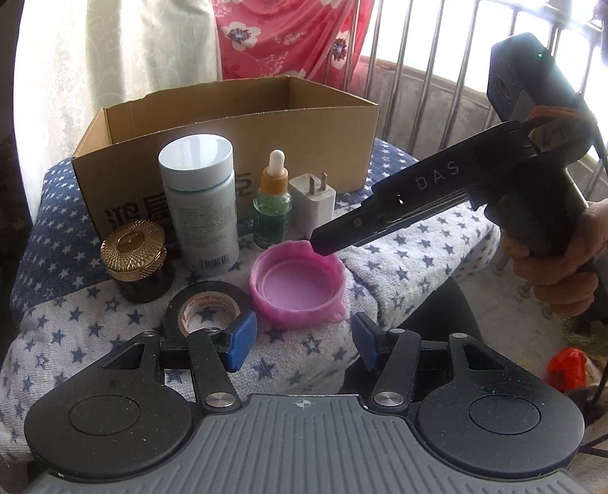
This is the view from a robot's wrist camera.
| the point at column 243, row 46 vs the point at column 327, row 344 closest | The point at column 327, row 344 |
| farther object (the point at column 304, row 203 | the point at column 217, row 130) | The point at column 304, row 203 |
| the point at column 243, row 46 to the point at column 327, row 344 straight line | 1.58 m |
| camera proximity the point at column 257, row 255 vs the point at column 250, row 68 | The point at column 257, row 255 |
| the point at column 277, row 380 distance from viewpoint | 0.17 m |
| the point at column 277, row 380 ↔ the point at column 304, row 203 distance | 0.15 m |
